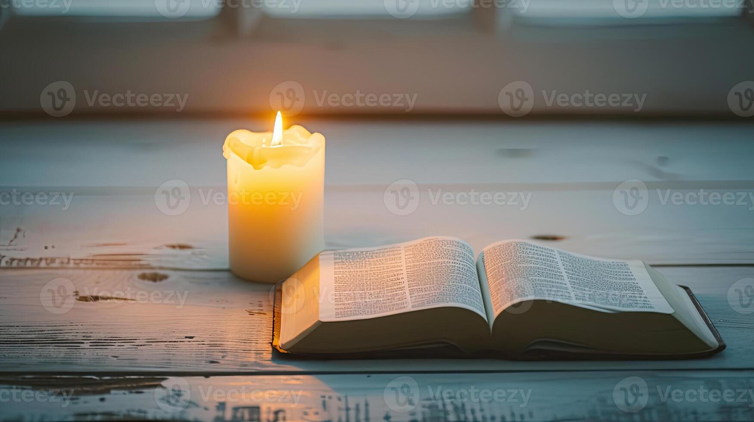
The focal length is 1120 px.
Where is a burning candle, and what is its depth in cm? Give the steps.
Location: (274, 200)
Edge pixels: (269, 282), (280, 113)
Size in the image = √((280 - 269)² + (282 - 113)²) = 169 px
Actual size ≈ 12.2 cm
Distance = focal length × actual size / size in the image = 1120 × 12.2 / 169 = 80.9 cm
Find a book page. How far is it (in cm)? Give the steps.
Location: (568, 280)
Edge pixels: (483, 266), (664, 298)
Size in the image = √((664 - 483)² + (298 - 266)²) = 184 px
Actual size ≈ 12.3 cm
Distance = focal length × actual size / size in the image = 1120 × 12.3 / 184 = 74.9 cm
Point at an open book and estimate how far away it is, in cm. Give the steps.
Location: (487, 303)
Edge pixels: (279, 294), (707, 318)
Size in the image = √((707 - 279)² + (318 - 294)²) = 429 px
Actual size ≈ 27.8 cm
Distance = focal length × actual size / size in the image = 1120 × 27.8 / 429 = 72.6 cm
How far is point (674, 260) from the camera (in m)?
0.870
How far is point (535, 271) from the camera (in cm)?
74.2
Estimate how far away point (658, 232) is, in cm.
92.8
